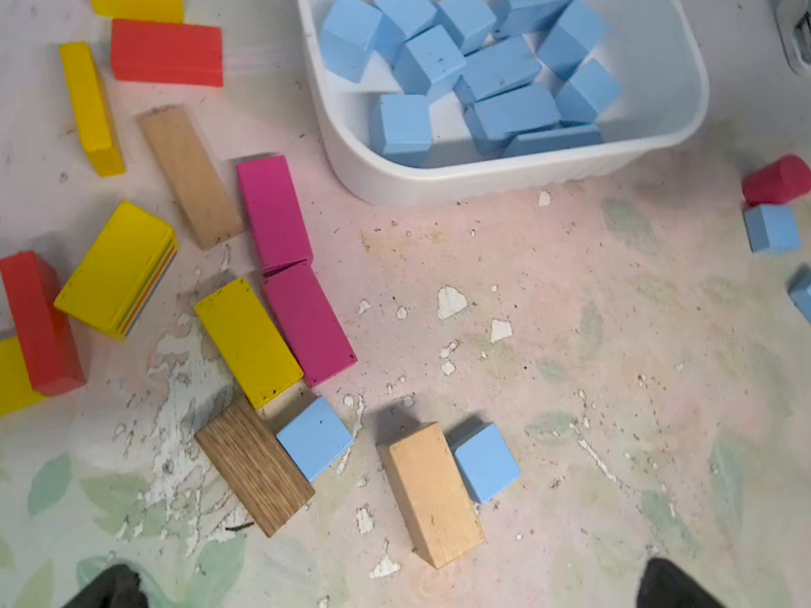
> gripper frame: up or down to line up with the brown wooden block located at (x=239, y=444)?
down
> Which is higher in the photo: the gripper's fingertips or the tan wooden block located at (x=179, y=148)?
The tan wooden block located at (x=179, y=148).
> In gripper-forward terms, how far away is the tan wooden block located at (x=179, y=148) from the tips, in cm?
22.2
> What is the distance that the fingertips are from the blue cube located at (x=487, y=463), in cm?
19.4
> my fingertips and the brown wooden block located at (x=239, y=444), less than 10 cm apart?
No.
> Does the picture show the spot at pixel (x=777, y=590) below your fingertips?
Yes.
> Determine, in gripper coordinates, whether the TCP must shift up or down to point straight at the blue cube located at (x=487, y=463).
down
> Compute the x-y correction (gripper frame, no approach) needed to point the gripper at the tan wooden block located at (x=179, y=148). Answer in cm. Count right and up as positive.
(-11.6, 2.1)
